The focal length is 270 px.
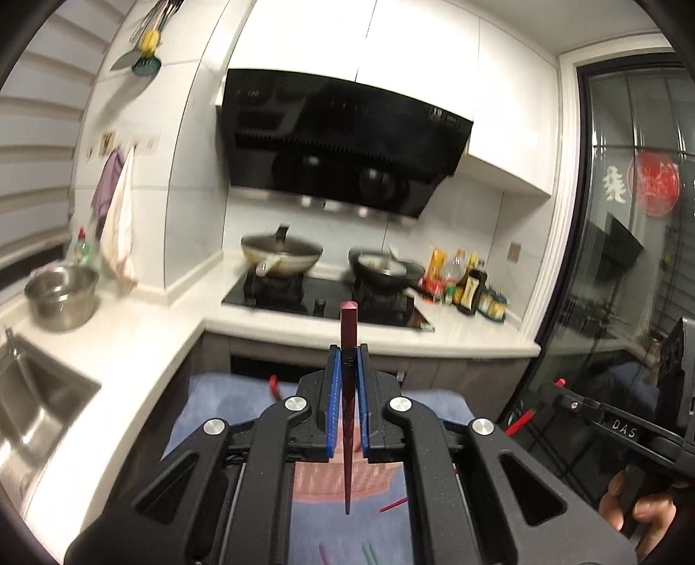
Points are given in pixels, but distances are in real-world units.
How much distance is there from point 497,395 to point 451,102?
1240mm

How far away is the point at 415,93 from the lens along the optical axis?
0.742 meters

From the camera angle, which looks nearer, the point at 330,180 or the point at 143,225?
the point at 143,225

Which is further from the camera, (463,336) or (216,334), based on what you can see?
(463,336)

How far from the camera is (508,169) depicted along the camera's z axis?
0.872m

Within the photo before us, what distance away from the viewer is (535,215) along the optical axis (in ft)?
3.437

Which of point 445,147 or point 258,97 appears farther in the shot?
point 445,147

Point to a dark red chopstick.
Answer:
(349,330)

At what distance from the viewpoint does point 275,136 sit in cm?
82.1

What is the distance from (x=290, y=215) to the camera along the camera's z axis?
1.217 meters

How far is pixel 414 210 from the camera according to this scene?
3.867ft

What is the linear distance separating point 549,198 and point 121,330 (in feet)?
5.538

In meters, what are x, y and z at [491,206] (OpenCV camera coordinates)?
(0.823, -0.434, 1.333)

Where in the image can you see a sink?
(31, 400)

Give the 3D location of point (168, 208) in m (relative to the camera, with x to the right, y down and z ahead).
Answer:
(-0.512, -0.210, 0.617)

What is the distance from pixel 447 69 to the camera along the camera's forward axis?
72.0cm

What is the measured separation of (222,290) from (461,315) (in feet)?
3.395

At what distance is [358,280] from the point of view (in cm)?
117.3

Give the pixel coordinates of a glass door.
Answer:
(630, 261)

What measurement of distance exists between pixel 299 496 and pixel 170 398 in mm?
390

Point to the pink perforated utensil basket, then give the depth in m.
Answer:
(322, 478), 0.306 m
